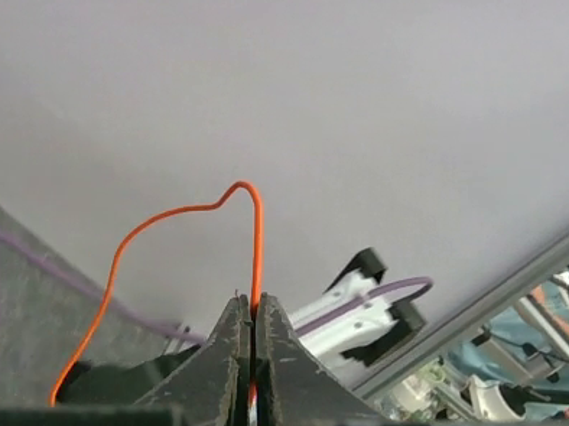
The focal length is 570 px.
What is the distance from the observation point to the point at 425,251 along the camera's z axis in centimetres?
81.2

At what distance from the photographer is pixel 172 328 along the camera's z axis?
0.927m

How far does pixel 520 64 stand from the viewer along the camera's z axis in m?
0.694

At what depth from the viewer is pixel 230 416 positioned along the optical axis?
0.075 meters

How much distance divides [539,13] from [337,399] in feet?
2.299

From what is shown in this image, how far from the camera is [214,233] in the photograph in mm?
860

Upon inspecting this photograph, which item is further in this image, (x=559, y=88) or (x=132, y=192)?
(x=132, y=192)

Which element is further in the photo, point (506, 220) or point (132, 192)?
point (132, 192)

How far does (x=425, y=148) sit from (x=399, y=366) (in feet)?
1.104

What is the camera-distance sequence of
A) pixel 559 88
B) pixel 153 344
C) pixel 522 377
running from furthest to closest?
1. pixel 522 377
2. pixel 153 344
3. pixel 559 88

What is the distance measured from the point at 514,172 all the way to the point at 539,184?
1.39 inches

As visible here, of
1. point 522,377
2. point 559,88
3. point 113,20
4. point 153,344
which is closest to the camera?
point 559,88

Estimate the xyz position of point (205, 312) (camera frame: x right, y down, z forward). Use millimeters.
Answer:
(-130, 165, 923)

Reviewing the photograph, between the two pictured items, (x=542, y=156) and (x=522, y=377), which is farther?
(x=522, y=377)

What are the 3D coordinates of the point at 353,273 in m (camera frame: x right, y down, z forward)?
(0.064, 0.058, 0.539)

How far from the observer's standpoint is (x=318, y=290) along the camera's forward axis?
864 mm

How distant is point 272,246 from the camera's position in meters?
0.848

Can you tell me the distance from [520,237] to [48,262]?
2.234 ft

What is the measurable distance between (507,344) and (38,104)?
0.873 meters

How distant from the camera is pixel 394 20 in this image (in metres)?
0.699

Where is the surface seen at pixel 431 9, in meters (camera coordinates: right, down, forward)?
(0.173, -0.241, 0.687)

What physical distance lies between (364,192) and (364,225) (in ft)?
0.167

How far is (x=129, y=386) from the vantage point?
342 mm
